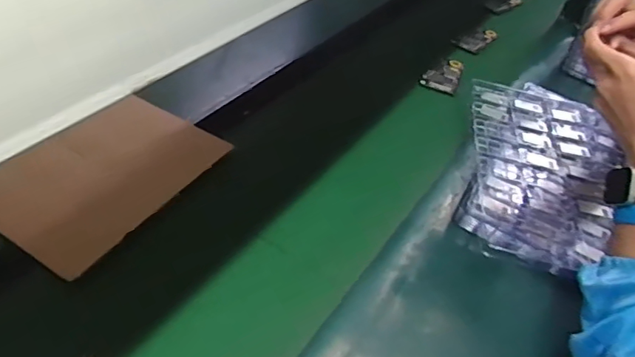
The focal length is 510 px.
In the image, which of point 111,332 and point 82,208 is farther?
point 82,208

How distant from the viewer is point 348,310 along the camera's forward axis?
59.3 centimetres

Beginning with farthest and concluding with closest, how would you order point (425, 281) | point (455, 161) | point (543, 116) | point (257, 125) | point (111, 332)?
1. point (257, 125)
2. point (543, 116)
3. point (455, 161)
4. point (425, 281)
5. point (111, 332)

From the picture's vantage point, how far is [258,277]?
601mm

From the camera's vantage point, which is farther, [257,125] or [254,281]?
[257,125]

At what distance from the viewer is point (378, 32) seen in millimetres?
1026

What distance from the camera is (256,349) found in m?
0.542

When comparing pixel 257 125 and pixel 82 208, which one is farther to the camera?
pixel 257 125

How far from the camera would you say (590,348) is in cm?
51.9

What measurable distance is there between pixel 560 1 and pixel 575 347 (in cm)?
98.0

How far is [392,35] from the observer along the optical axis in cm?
102.7

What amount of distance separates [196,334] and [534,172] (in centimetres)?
52.8

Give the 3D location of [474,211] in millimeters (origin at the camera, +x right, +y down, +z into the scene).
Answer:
(203, 42, 675)

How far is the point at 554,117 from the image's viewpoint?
2.808 feet

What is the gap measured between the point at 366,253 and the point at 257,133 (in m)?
0.467

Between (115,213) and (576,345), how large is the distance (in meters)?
0.549

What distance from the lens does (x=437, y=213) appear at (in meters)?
0.706

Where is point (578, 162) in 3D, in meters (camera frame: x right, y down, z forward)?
(0.390, -0.023, 0.789)

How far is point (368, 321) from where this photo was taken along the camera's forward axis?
1.896 feet

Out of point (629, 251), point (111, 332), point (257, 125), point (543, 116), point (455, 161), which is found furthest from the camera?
point (257, 125)

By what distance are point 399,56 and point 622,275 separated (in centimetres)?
64.3

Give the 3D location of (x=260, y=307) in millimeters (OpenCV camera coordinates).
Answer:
(-65, 146, 570)

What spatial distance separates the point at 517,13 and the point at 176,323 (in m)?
1.117
